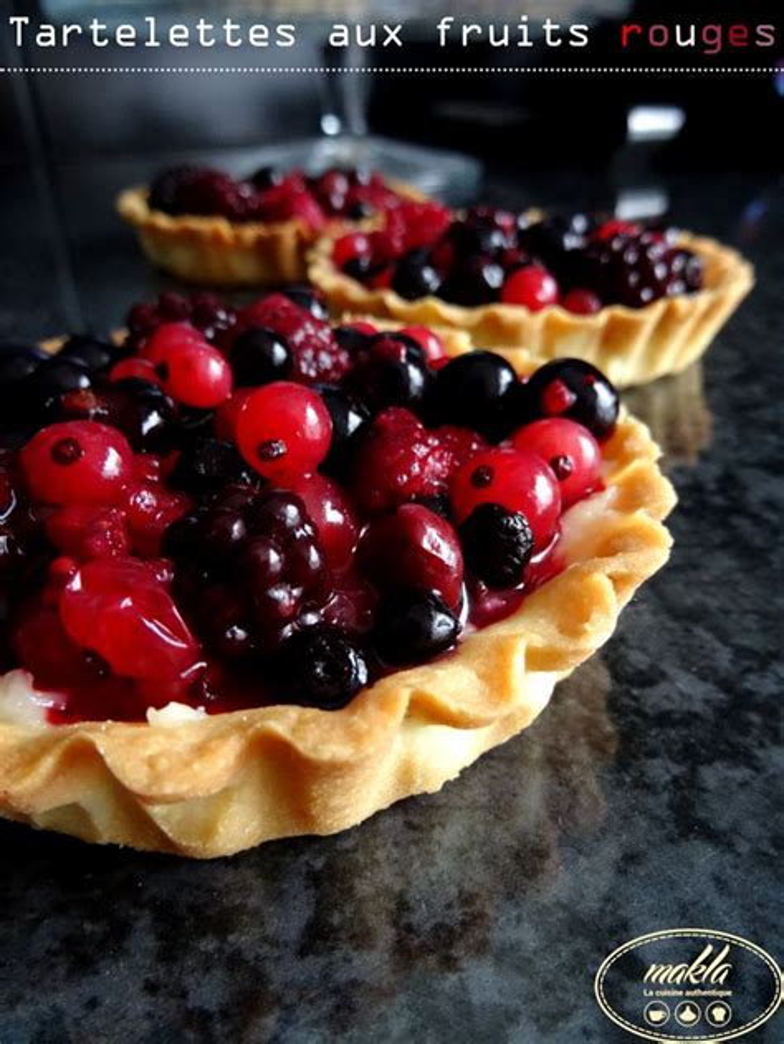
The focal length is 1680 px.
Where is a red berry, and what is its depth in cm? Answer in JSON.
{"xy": [128, 621], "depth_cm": 21.0}
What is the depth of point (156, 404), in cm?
23.9
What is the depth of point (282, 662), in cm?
21.5
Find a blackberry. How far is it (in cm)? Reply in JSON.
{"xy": [637, 268], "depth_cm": 31.7}
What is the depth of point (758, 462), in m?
0.301
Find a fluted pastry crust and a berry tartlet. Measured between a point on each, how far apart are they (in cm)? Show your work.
Fluted pastry crust: at (566, 330), depth: about 30.9 cm
Berry tartlet: at (544, 287), depth: about 30.8 cm
Difference across the image: about 0.9 cm
Depth difference = 30.9 - 30.8 = 0.1 cm
Total distance = sqrt(difference across the image^2 + depth difference^2) = sqrt(0.9^2 + 0.1^2) = 0.9 cm
